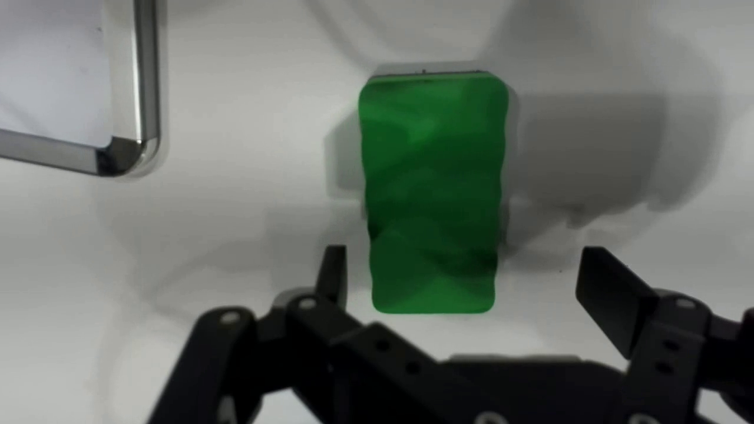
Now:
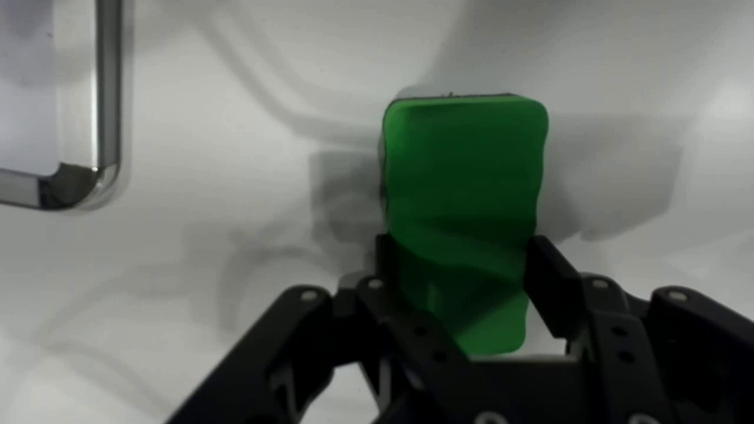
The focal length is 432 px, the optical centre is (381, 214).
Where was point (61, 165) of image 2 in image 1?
[113, 138]
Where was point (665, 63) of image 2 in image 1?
[656, 33]
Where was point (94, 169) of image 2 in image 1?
[139, 142]
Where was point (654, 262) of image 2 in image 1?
[650, 230]
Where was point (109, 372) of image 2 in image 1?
[158, 315]
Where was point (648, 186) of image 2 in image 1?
[642, 155]
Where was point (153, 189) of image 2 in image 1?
[187, 159]
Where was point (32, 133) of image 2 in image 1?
[89, 111]
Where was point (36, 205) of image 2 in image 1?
[95, 172]
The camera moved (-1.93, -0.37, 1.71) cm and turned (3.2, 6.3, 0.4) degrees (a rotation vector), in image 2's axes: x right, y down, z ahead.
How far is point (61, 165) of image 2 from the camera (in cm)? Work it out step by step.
Same point in image 1: (113, 138)
Lens distortion: small
Without the rotation = (113, 138) rotated by (-3.2, -6.3, -0.4) degrees = (44, 160)
Parallax in x = 44 - 61 = -17 px
Pixels from centre = 44 - 381 = -337 px
Depth = (focal length · move right - pixels from centre · move ahead) / parallax = (432 · (-1.93) - (-337) · 1.71) / (-17) = (-833.76 - (-576.27)) / (-17) = -257.49 / (-17) = 15.1 cm
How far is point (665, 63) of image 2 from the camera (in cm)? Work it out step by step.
Same point in image 1: (656, 33)
Lens distortion: small
Without the rotation = (656, 33) rotated by (-3.2, -6.3, -0.4) degrees = (588, 69)
Parallax in x = 588 - 665 = -77 px
Pixels from centre = 588 - 381 = 207 px
Depth = (focal length · move right - pixels from centre · move ahead) / parallax = (432 · (-1.93) - 207 · 1.71) / (-77) = (-833.76 - 353.97) / (-77) = -1187.73 / (-77) = 15.4 cm
